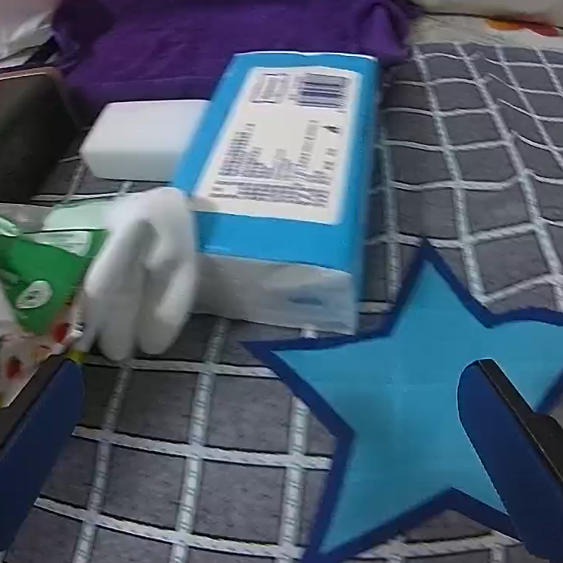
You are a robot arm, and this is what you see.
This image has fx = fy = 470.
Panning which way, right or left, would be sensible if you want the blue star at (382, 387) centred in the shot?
right

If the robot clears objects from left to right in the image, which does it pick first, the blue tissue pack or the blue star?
the blue tissue pack

